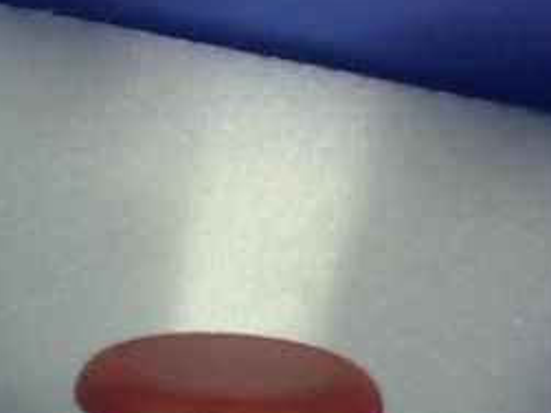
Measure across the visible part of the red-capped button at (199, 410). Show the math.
Actual size: about 4.0 cm
Opposite edges: (86, 410), (380, 410)
Size in the image = 380 - 86 = 294 px
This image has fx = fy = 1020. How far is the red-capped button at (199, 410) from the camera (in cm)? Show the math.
Distance from the camera = focal length * actual size / size in the image = 1020 * 4.0 / 294 = 13.9 cm
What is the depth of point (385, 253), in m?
0.171
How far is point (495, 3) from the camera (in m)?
0.140
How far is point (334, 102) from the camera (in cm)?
16.5
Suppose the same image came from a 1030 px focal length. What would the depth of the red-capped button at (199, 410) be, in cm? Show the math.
Distance from the camera = focal length * actual size / size in the image = 1030 * 4.0 / 294 = 14.0 cm
